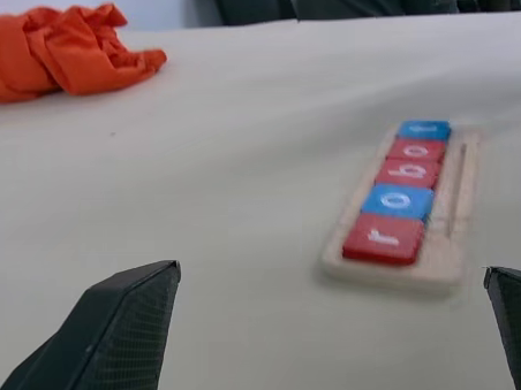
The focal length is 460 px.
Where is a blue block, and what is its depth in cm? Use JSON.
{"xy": [392, 200], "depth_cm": 22.4}
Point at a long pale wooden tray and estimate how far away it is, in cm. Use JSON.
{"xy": [436, 269], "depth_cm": 18.7}
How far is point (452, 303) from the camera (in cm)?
18.0
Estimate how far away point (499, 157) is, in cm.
27.3
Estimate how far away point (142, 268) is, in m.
0.09
